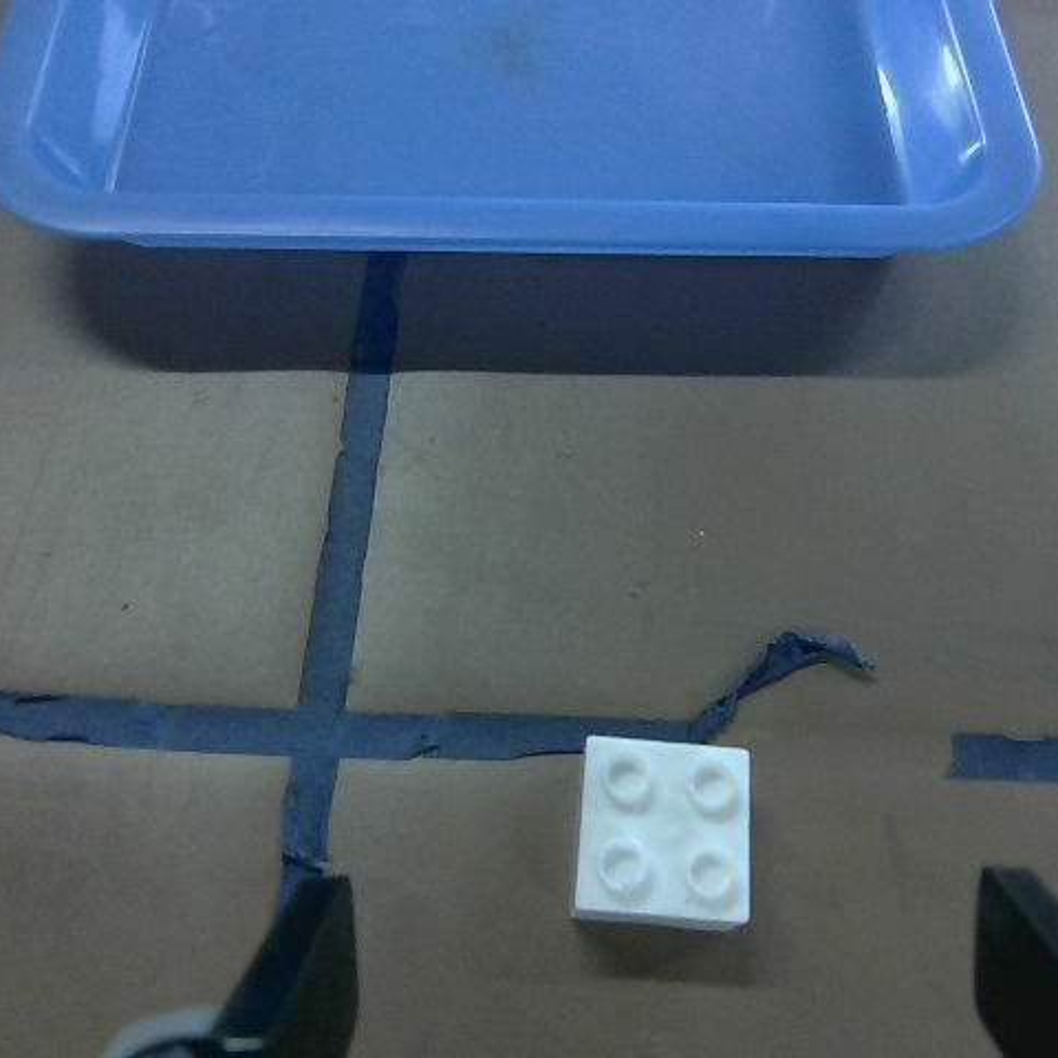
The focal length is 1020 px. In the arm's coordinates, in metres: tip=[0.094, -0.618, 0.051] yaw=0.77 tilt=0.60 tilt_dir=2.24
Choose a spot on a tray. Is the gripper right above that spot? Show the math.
Tray: at (532, 126)
Spot straight below the gripper: (637, 936)
Offset right in the picture ≈ -0.023 m
Offset up in the picture ≈ 0.219 m
Picture right, in the arm's axes = (cos(yaw), sin(yaw)) = (cos(0.77), sin(0.77)) = (0.718, 0.696)
Picture up, in the arm's axes = (-sin(yaw), cos(yaw)) = (-0.696, 0.718)
Move = offset right × picture right + offset up × picture up = -0.023 × (0.718, 0.696) + 0.219 × (-0.696, 0.718) = (-0.169, 0.141) m
Target = tip + move = (0.094, -0.618) + (-0.169, 0.141) = (-0.075, -0.477) m
Distance to move = √((-0.169)² + 0.141²) = 0.220 m
Lined up (within 0.02 m)? 0.220 ≥ 0.02, so no
